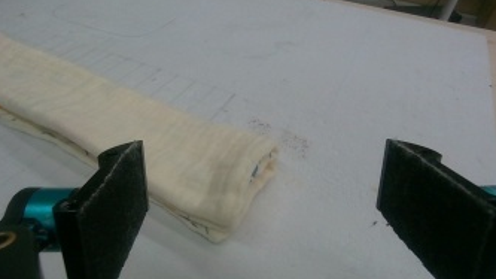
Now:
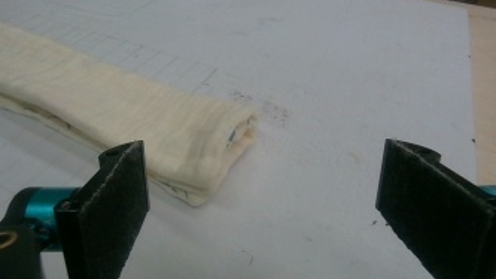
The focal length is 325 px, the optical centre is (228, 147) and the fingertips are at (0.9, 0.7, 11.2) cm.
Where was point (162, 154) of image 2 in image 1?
[183, 188]
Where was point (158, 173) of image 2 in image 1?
[178, 208]
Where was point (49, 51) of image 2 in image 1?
[69, 74]
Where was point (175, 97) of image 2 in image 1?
[194, 125]
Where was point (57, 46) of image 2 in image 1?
[76, 69]
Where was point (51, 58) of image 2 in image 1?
[70, 82]
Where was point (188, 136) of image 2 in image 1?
[209, 168]
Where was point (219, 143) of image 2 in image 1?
[242, 180]
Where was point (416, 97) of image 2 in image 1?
[438, 128]
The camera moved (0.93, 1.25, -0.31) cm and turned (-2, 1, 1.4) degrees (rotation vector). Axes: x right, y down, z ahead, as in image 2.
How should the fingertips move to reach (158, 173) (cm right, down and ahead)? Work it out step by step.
Match in image 1: (178, 208)
Lens distortion: small
Without the rotation = (178, 208) rotated by (2, -1, -1.4) degrees = (174, 198)
Disparity in y = 198 − 173 = 25 px
Pixels from centre = 198 − 147 = 51 px
Depth = (focal length × move down − pixels from centre × move ahead) ÷ disparity = (325 × 1.25 − 51 × (-0.31)) ÷ 25 = (406.25 − (-15.81)) ÷ 25 = 422.06 ÷ 25 = 16.9 cm
Right of the camera = (x − centre x) × depth ÷ focal length = (158 − 228) × 16.9 ÷ 325 = -3.6 cm
Down from the camera = (y − centre y) × depth ÷ focal length = (173 − 147) × 16.9 ÷ 325 = 1.4 cm
Offset = (right, down, depth) − fingertips = (-3.6, 1.4, 16.9) − (0.9, 0.7, 11.2) = (-4.5, 0.7, 5.7) cm
Would closing now pinch that exact spot? no
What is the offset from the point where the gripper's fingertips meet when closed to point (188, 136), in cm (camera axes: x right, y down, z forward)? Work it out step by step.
Match in image 1: (209, 168)
Lens distortion: small
Without the rotation = (209, 168) rotated by (2, -1, -1.4) degrees = (204, 157)
Disparity in y = 157 − 136 = 21 px
Pixels from centre = 157 − 147 = 10 px
Depth = (focal length × move down − pixels from centre × move ahead) ÷ disparity = (325 × 1.25 − 10 × (-0.31)) ÷ 21 = (406.25 − (-3.1)) ÷ 21 = 409.35 ÷ 21 = 19.5 cm
Right of the camera = (x − centre x) × depth ÷ focal length = (188 − 228) × 19.5 ÷ 325 = -2.4 cm
Down from the camera = (y − centre y) × depth ÷ focal length = (136 − 147) × 19.5 ÷ 325 = -0.7 cm
Offset = (right, down, depth) − fingertips = (-2.4, -0.7, 19.5) − (0.9, 0.7, 11.2) = (-3.3, -1.4, 8.3) cm
Would closing now pinch that exact spot? no
